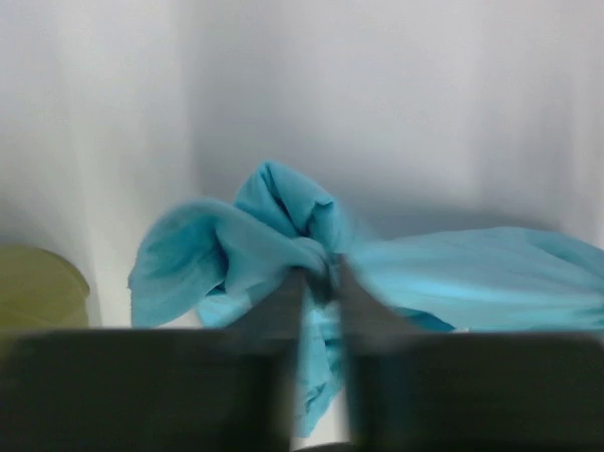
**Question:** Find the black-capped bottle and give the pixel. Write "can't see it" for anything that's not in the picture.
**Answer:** can't see it

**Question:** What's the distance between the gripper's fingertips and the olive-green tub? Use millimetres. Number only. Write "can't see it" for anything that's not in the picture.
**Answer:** 250

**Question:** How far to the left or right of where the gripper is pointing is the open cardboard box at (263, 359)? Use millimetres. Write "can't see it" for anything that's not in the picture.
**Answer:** can't see it

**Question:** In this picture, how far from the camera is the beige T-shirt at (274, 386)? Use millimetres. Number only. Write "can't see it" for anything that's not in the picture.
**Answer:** can't see it

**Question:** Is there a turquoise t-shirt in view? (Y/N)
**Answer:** Y.

